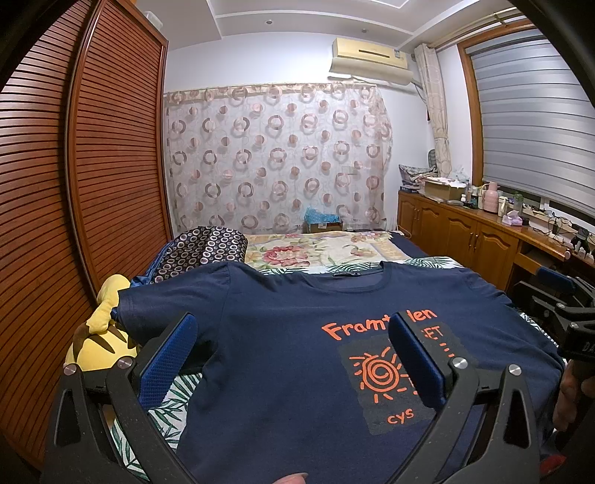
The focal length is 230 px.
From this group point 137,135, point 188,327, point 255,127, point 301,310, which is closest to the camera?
point 188,327

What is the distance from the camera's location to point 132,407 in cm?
4.2

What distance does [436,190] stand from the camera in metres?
1.614

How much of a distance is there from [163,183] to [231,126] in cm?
105.3

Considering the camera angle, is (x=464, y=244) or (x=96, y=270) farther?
(x=464, y=244)

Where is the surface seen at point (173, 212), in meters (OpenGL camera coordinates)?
(-1.179, 0.384, -2.051)

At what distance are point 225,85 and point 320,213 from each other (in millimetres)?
1574

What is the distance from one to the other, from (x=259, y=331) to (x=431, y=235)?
190.6cm

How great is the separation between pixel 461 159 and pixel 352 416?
7.616 feet

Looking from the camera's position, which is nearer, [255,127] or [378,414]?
[378,414]

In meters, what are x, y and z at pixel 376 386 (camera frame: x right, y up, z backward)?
(0.095, -0.153, -0.215)

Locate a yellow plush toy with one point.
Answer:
[100, 335]

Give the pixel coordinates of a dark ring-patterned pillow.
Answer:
[205, 250]

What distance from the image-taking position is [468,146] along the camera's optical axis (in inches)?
57.98

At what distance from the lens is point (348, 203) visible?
7.136 feet

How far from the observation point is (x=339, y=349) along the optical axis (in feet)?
0.912

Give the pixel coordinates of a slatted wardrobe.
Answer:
(74,186)

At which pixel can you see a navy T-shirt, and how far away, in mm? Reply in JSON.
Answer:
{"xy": [283, 335], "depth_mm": 300}

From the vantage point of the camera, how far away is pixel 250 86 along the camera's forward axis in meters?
1.716

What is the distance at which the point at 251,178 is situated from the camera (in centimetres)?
203.3

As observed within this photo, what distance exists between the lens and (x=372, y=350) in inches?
10.62
